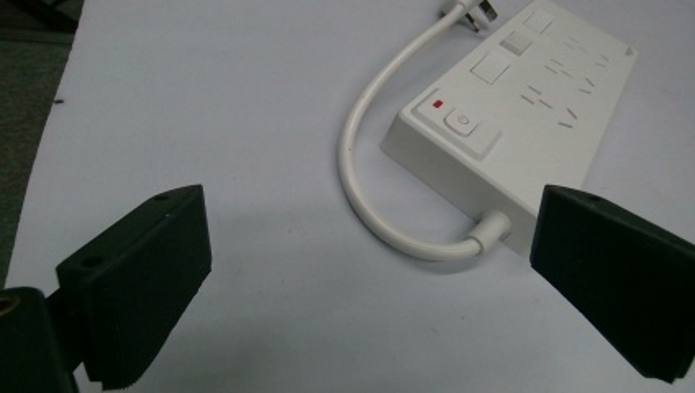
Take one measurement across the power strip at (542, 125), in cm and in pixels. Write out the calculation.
Physical size ≈ 8.4 cm
Edge pixels: (459, 62), (591, 163)
Apparent size = √((591 - 459)² + (163 - 62)²) = 166 px
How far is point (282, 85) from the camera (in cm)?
18.7
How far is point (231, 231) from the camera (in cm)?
13.6
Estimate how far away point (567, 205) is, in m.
0.085
